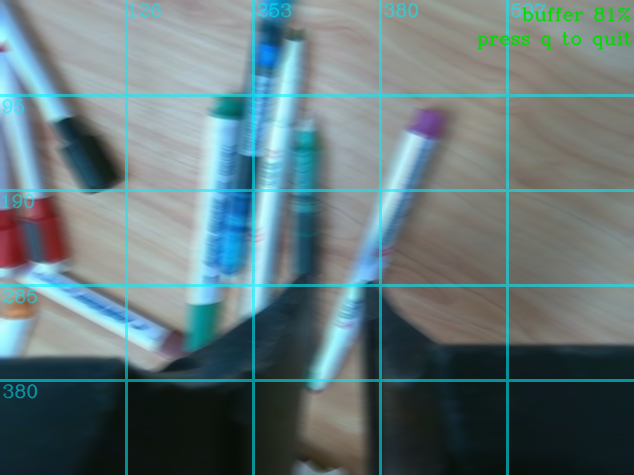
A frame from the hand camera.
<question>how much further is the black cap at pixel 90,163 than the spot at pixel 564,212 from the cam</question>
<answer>by 5.8 cm</answer>
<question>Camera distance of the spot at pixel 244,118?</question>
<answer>The camera is 16.0 cm from the spot at pixel 244,118.</answer>
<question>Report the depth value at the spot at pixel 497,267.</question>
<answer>Around 15.1 cm.</answer>
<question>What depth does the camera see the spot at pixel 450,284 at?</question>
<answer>Close to 16.1 cm.</answer>
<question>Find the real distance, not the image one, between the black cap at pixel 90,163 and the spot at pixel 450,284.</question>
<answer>About 16.2 cm apart.</answer>
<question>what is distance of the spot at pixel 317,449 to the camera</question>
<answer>Depth: 21.8 cm.</answer>
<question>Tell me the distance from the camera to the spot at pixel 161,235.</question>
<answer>That's 20.8 cm.</answer>
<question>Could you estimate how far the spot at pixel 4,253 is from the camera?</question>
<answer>Estimated at 23.8 cm.</answer>
